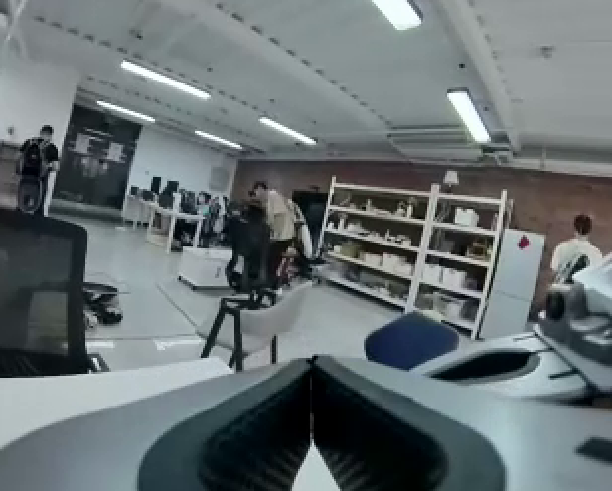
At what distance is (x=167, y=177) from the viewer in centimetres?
476.9

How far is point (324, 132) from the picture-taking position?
4.98 meters

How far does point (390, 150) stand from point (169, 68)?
3.70 meters

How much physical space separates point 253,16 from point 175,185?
3.08 meters

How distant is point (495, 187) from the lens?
3885 millimetres

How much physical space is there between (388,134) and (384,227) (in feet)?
4.83

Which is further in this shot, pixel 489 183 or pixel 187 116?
pixel 187 116

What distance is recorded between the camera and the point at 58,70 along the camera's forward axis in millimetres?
3381

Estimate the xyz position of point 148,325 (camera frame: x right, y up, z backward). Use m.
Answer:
(-1.263, -0.661, -2.254)

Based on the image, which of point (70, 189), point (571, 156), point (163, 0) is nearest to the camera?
point (163, 0)

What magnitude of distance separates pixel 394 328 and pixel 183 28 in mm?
3446

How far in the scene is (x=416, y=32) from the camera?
6.946 ft

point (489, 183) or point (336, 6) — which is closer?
point (336, 6)

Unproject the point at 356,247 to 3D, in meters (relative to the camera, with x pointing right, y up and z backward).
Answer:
(0.850, -0.040, -5.028)

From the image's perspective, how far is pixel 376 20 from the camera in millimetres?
2098

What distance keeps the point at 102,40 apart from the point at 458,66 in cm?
436.0

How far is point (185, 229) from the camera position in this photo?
16.125 feet

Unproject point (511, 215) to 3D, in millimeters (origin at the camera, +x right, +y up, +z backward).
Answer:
(2879, 364, -3741)

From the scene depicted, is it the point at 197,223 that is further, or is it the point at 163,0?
the point at 197,223

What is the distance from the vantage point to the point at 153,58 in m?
3.42

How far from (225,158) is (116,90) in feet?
7.45

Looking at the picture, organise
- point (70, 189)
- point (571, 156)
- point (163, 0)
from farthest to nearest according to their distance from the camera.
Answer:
point (70, 189) > point (571, 156) > point (163, 0)

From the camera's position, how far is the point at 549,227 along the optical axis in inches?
135.48
